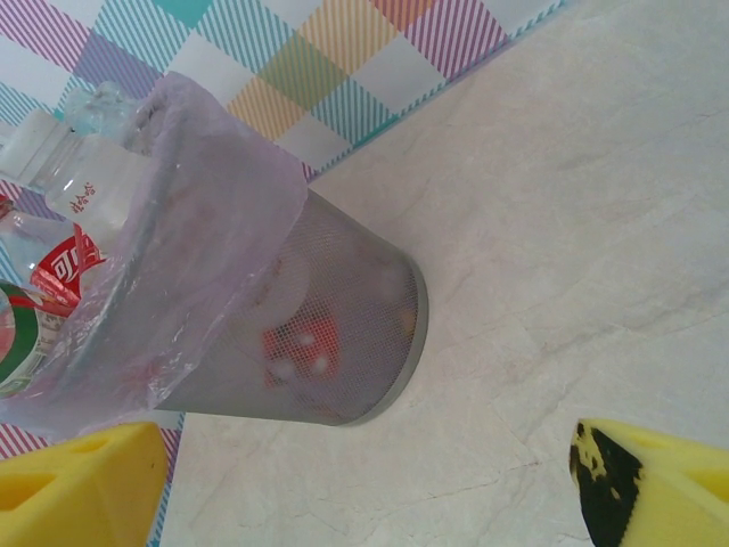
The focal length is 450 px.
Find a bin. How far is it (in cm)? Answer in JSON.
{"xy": [325, 348], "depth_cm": 37.6}
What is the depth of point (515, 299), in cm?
37.9
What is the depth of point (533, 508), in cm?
31.2
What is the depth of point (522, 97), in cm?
45.1
